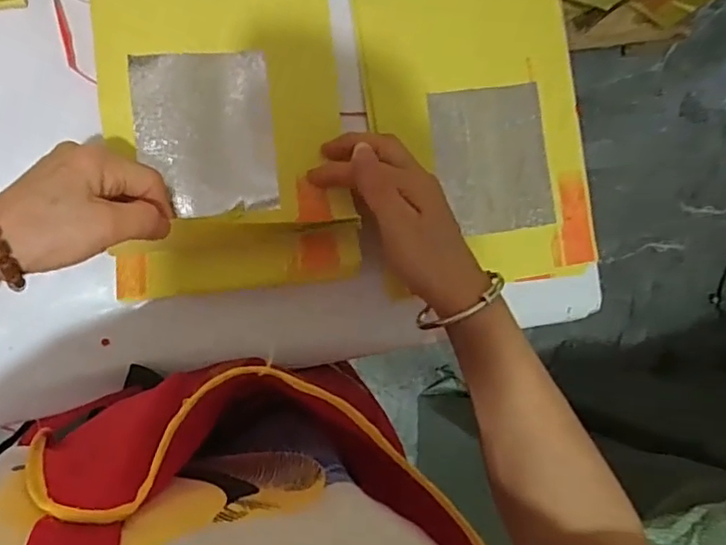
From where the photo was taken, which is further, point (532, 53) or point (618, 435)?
point (618, 435)

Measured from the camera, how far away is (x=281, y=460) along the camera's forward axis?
230 millimetres

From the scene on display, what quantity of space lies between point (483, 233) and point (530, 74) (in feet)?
0.40

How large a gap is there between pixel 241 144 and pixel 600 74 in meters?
1.43

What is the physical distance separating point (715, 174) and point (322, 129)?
1588mm

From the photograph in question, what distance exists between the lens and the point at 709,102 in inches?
63.75

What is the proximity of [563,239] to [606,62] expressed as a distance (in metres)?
1.28

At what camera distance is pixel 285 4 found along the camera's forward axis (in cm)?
41.0

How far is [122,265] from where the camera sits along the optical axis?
0.37 meters

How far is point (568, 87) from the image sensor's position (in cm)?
47.1

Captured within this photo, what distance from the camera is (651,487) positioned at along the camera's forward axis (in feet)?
2.49

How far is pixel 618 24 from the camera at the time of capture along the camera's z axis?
142.2cm

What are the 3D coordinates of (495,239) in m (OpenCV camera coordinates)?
(0.097, -0.025, 0.461)

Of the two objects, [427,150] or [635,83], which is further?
[635,83]

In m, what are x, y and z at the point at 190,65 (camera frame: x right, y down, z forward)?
(-0.114, -0.136, 0.384)

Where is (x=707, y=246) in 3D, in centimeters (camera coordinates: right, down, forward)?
(84.6, -6.4, 158.8)

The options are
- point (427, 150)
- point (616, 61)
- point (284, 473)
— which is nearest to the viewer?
point (284, 473)

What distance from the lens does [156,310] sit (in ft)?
1.29

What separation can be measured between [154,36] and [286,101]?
97 millimetres

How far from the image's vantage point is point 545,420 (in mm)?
342

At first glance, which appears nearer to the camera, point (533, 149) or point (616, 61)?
point (533, 149)

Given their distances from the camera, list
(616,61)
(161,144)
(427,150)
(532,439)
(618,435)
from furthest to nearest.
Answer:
1. (616,61)
2. (618,435)
3. (427,150)
4. (161,144)
5. (532,439)

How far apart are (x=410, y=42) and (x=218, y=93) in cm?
15.1
